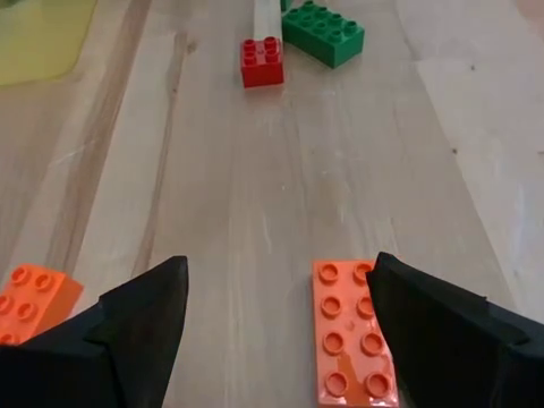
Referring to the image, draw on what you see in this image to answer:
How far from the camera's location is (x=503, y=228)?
8.04 inches

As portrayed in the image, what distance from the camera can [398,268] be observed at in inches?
3.88

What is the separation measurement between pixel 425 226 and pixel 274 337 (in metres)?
0.103

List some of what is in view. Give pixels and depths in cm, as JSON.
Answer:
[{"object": "flat orange block", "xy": [353, 333], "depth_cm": 16.0}]

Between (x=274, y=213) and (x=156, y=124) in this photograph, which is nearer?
(x=274, y=213)

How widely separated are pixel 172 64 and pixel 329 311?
0.837ft

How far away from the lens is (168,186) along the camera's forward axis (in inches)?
9.45

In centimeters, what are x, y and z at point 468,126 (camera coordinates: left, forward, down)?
(-12.7, 24.7, -5.0)

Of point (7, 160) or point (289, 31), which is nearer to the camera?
point (7, 160)

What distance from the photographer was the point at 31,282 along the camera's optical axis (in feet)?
0.611

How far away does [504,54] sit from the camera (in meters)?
0.284

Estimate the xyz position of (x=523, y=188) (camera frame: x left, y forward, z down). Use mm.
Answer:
(-142, 217, -9)

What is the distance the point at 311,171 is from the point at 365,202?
40 millimetres

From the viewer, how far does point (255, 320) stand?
0.610 ft

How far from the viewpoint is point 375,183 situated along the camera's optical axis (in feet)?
0.747

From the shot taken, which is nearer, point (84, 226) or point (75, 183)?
point (84, 226)

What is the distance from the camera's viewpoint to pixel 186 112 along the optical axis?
279mm

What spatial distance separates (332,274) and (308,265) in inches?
1.03
